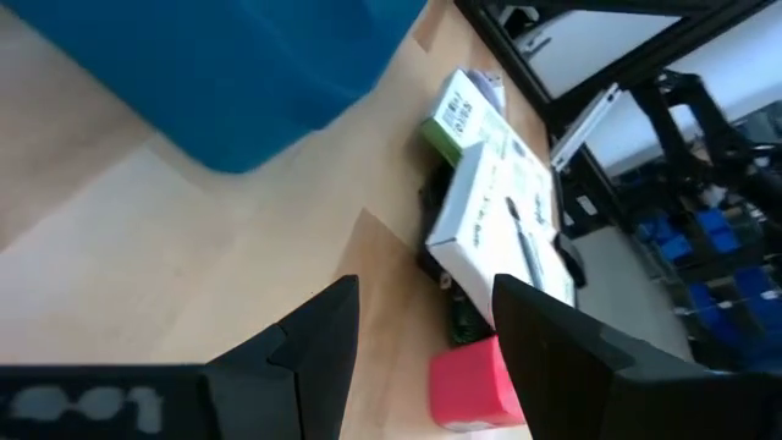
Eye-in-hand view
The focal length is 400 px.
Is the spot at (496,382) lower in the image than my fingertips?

Yes.

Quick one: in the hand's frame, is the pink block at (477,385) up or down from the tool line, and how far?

Down by 6.8 cm.

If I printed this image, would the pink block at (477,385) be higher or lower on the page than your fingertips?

Lower.

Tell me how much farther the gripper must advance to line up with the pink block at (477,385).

About 3.9 cm.

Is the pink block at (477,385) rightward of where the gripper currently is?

yes

